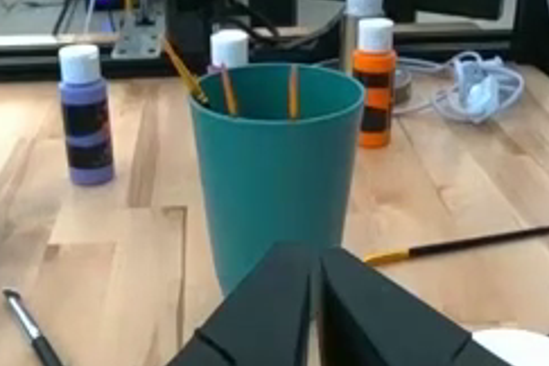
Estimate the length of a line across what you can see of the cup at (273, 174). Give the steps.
True size ≈ 7.5 cm
Edges: (201, 184), (353, 164)
Apparent size = √((353 − 201)² + (184 − 164)²) = 153 px
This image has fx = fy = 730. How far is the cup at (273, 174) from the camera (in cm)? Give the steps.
Distance = focal length × true size / apparent size = 730 × 7.5 / 153 = 35.8 cm
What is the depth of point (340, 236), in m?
0.379
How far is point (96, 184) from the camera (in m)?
0.538
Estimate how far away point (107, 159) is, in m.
0.542
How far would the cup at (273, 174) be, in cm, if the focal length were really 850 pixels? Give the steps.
Distance = focal length × true size / apparent size = 850 × 7.5 / 153 = 41.7 cm
